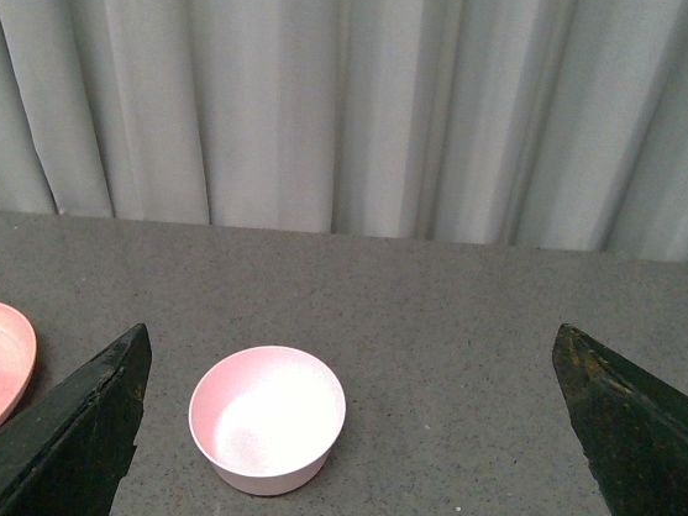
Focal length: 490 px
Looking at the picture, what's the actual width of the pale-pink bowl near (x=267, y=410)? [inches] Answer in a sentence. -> The pale-pink bowl near (x=267, y=410) has a width of 4.7 inches.
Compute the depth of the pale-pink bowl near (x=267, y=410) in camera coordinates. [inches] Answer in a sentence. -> The estimated depth of the pale-pink bowl near (x=267, y=410) from the camera is 17.3 inches.
